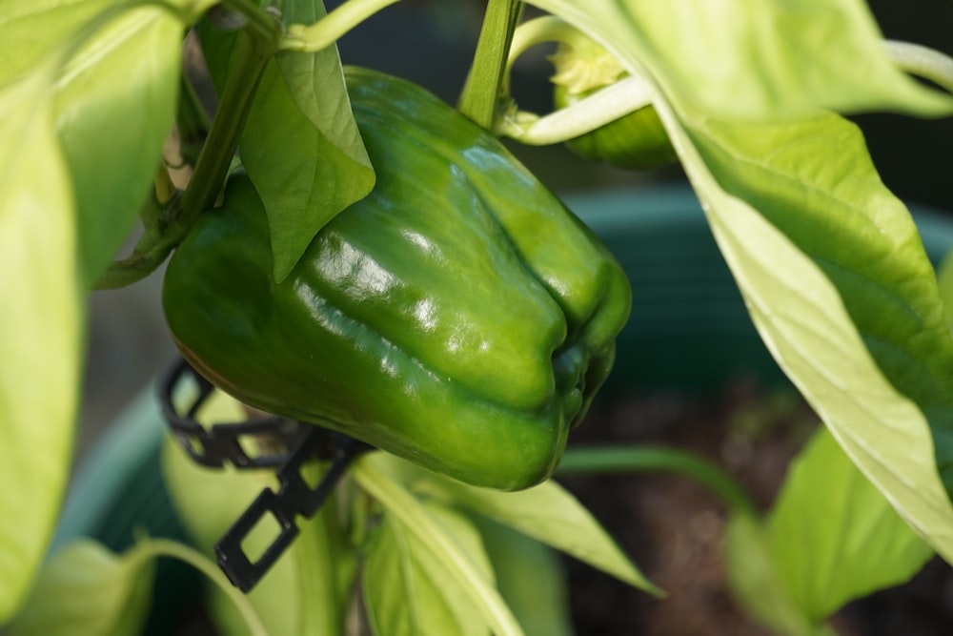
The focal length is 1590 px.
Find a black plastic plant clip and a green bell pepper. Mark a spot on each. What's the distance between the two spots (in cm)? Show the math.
Black plastic plant clip: pixel (285, 464), depth: about 34.2 cm
Green bell pepper: pixel (411, 301), depth: about 30.0 cm
Offset in the image plane: about 4.5 cm
Depth offset = 34.2 - 30.0 = 4.2 cm
Straight-line distance = sqrt(offset in the image plane^2 + depth offset^2) = sqrt(4.5^2 + 4.2^2) = 6.2 cm
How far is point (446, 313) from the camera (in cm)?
29.9
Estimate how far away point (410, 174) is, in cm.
30.2
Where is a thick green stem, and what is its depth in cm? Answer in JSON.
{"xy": [210, 154], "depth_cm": 28.7}
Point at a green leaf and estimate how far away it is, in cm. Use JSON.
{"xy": [528, 516], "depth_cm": 39.0}
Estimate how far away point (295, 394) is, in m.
0.320
